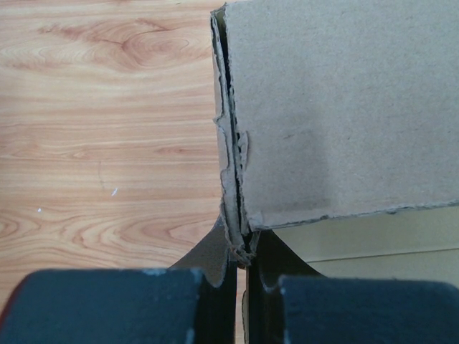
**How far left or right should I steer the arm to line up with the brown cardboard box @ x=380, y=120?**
right: 3 cm

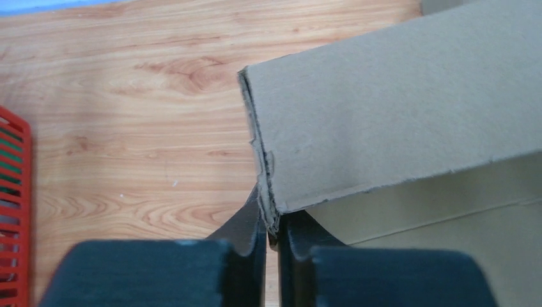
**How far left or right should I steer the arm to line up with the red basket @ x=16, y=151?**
left: 30 cm

